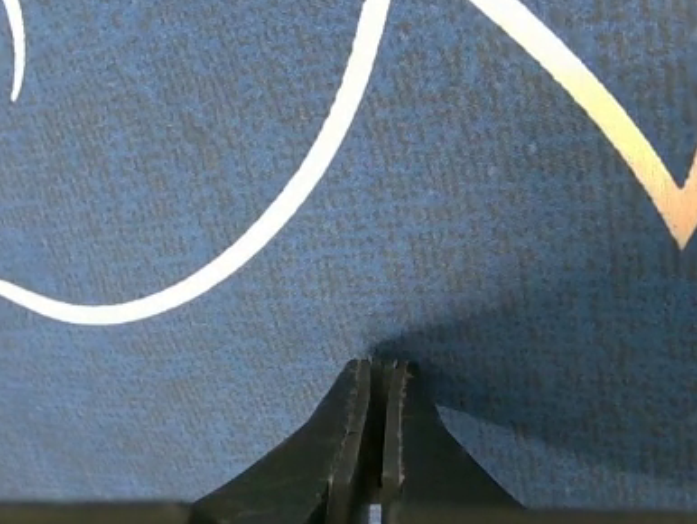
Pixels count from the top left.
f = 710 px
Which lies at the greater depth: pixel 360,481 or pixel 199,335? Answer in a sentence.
Between pixel 360,481 and pixel 199,335, the greater distance from the camera belongs to pixel 199,335.
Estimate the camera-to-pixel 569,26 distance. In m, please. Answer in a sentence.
From where the picture was taken, pixel 569,26 is about 0.10 m away.
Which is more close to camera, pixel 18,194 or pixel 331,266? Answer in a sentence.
In this photo, of pixel 18,194 and pixel 331,266, the one closer to the camera is pixel 331,266.
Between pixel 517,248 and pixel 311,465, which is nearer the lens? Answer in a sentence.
Of pixel 311,465 and pixel 517,248, nearest the camera position is pixel 311,465.
